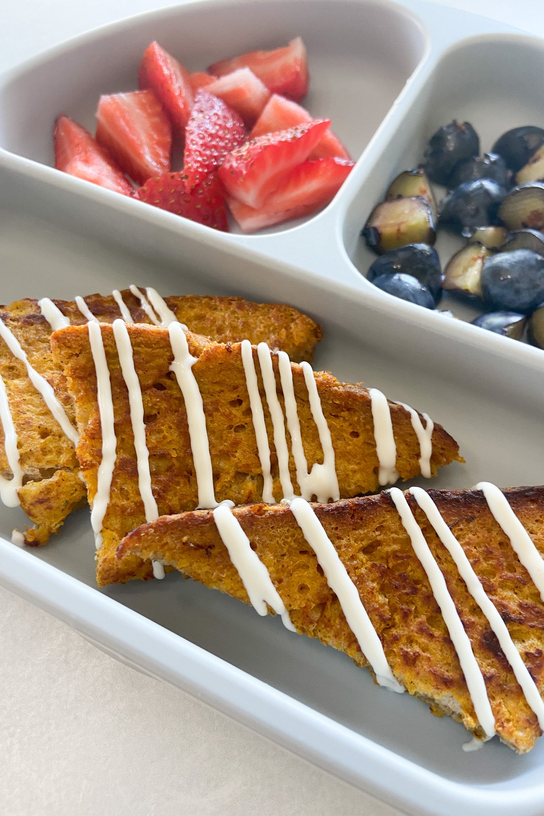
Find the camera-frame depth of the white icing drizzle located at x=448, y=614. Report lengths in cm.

18.4 centimeters.

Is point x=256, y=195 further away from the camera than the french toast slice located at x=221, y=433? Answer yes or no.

yes

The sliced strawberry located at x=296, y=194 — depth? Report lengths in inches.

9.9 inches from the camera.

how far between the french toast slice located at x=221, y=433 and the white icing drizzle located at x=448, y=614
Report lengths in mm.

65 millimeters

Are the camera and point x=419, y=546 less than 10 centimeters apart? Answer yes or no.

no

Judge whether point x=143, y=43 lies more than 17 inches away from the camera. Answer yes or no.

no

